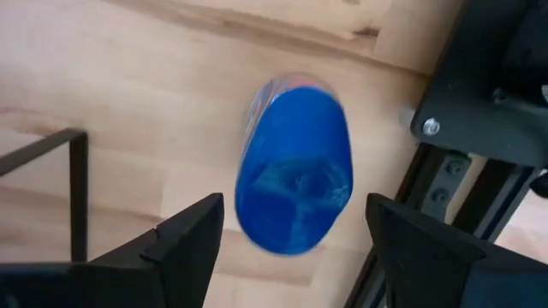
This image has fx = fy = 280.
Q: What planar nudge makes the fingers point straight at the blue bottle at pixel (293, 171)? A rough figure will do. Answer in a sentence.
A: Translate 4 mm left and 20 mm up.
